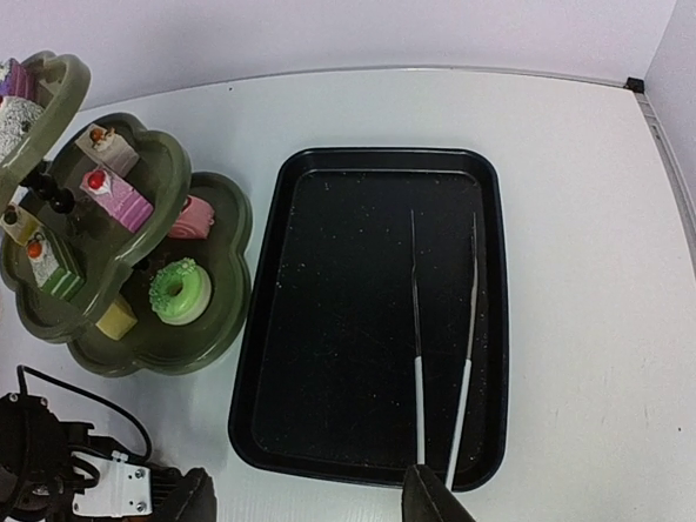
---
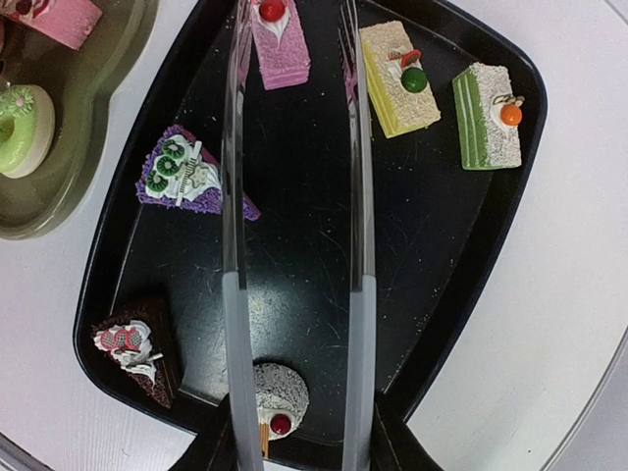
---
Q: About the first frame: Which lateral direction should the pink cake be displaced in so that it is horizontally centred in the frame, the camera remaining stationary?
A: Right.
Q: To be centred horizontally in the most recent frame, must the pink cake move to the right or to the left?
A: Right.
